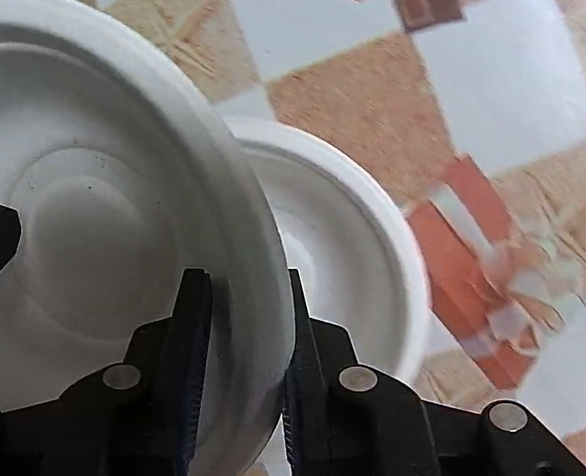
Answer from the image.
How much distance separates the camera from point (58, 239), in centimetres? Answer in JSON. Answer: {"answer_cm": 14.4}
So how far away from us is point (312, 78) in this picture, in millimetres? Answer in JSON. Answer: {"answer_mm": 208}
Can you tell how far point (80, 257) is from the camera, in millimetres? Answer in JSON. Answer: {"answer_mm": 145}
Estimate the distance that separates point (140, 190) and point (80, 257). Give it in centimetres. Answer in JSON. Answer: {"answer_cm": 3.1}
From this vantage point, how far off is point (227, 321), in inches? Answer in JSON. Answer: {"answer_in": 4.2}
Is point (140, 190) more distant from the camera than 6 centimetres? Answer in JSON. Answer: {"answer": true}
